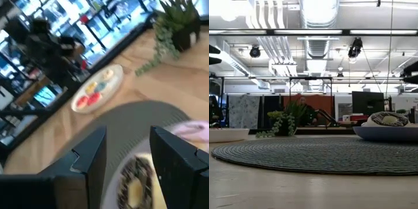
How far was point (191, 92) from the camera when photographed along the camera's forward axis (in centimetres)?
31.5

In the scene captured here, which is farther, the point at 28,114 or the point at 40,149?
the point at 28,114

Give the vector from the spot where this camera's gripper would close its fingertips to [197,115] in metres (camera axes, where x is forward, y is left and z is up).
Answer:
(0.163, -0.121, 0.002)

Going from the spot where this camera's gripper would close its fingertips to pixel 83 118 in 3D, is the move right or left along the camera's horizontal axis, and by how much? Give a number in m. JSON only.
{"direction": "left", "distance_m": 0.074}

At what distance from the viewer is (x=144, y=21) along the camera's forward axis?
728 millimetres

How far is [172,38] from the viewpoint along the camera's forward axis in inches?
15.69

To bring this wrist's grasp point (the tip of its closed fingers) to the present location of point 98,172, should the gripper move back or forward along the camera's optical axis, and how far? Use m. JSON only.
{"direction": "back", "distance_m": 0.032}

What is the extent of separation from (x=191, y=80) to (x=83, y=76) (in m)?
0.468

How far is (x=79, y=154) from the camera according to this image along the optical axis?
71mm

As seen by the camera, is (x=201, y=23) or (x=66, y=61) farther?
(x=66, y=61)

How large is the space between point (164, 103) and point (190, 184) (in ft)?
0.967

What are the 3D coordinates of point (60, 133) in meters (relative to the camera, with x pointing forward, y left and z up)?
(0.560, 0.127, -0.084)

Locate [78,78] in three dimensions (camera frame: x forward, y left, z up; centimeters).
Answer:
(74.4, 10.0, 10.1)

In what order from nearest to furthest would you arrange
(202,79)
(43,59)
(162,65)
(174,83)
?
1. (202,79)
2. (174,83)
3. (162,65)
4. (43,59)

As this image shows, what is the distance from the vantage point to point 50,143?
55.6cm

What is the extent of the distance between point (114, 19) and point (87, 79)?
12.500 ft

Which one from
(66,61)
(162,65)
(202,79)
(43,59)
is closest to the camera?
(202,79)

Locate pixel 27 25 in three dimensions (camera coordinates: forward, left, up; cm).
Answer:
(55.1, 22.0, 22.6)

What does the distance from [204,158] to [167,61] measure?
1.331ft

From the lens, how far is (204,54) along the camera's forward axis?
36.2cm

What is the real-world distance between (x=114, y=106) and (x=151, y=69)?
129 mm

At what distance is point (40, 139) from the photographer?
634mm

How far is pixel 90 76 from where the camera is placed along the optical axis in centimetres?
71.8

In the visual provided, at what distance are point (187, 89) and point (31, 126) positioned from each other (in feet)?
2.036

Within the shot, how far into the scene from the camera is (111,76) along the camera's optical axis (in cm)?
57.2

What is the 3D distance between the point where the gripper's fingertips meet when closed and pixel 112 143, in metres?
0.259

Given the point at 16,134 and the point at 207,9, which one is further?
the point at 16,134
